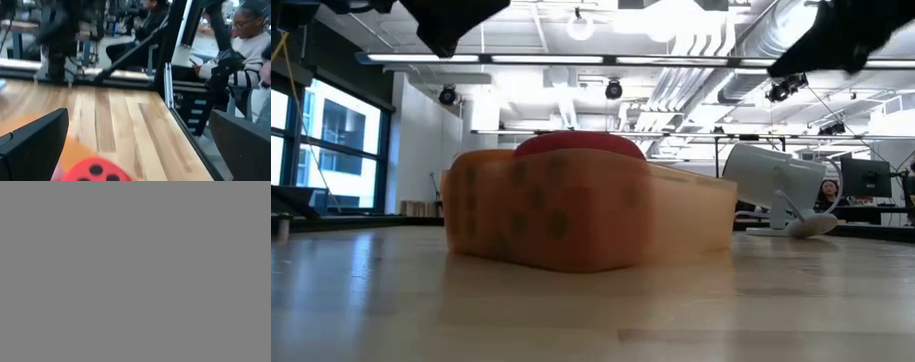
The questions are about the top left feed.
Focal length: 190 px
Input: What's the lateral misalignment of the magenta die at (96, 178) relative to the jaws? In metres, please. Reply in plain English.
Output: Relative to the jaws, the side-to-side position of the magenta die at (96, 178) is 0.045 metres to the left.
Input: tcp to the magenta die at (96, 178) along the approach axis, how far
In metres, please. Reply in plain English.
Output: Ignoring sideways offset, the magenta die at (96, 178) is ahead of the fingertips along the tool axis by 0.104 metres.
